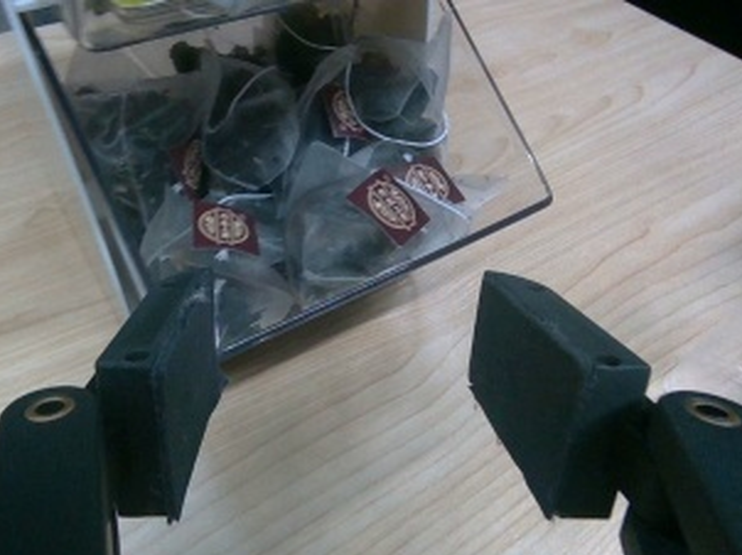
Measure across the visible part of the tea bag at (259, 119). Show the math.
Physical size ≈ 2.7 cm
Edge pixels: (206, 121), (294, 118)
Size in the image = √((294 − 206)² + (121 − 118)²) = 88 px
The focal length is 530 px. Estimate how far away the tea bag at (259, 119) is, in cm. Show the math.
Depth = focal length × physical size / size in the image = 530 × 2.7 / 88 = 16.3 cm
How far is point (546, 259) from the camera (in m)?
0.260
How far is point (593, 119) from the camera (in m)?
0.337
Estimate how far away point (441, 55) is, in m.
0.176
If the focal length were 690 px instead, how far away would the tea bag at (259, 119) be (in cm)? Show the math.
Depth = focal length × physical size / size in the image = 690 × 2.7 / 88 = 21.2 cm
